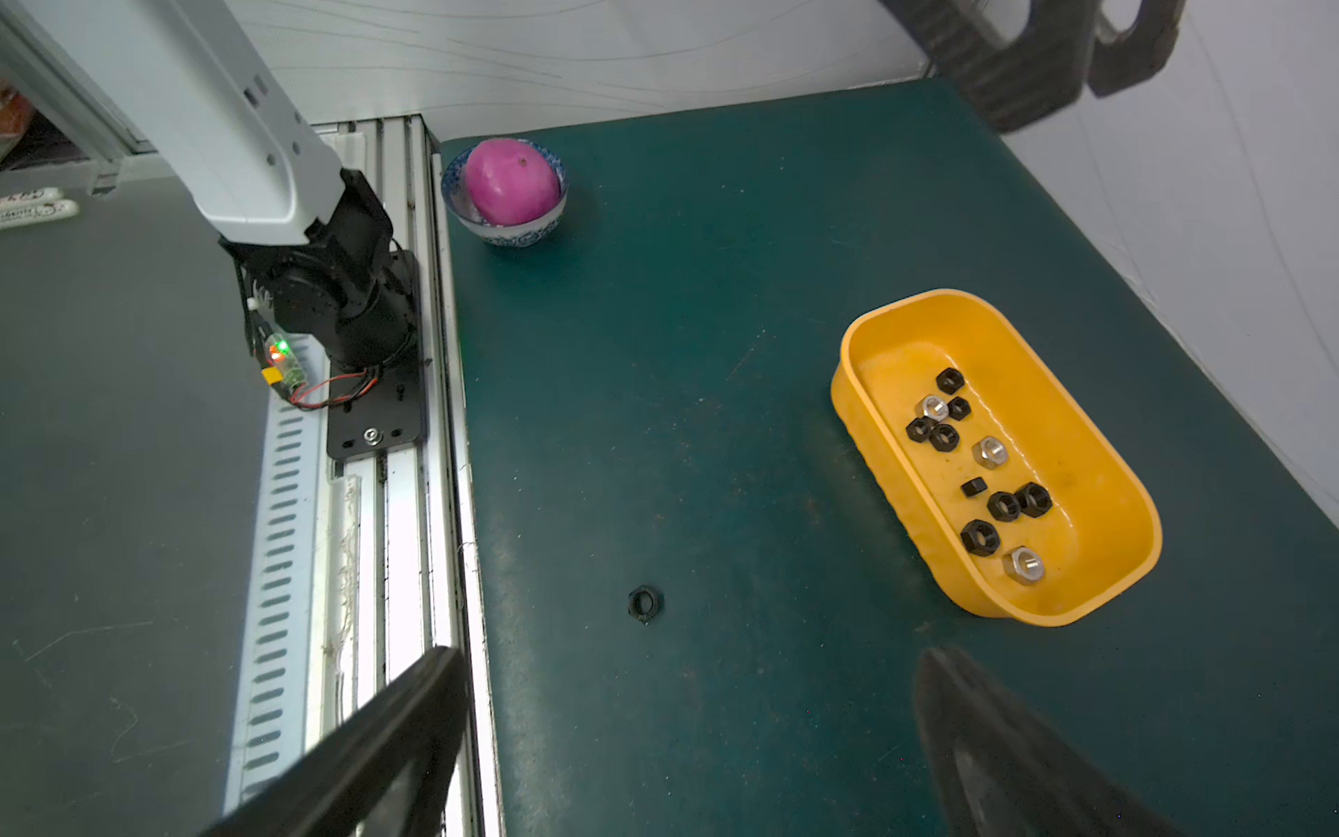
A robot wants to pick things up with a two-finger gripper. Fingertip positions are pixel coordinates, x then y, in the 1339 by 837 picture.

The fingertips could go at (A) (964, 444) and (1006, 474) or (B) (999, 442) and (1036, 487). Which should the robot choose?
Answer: A

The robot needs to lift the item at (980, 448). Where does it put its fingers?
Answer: [[969, 434], [1006, 478]]

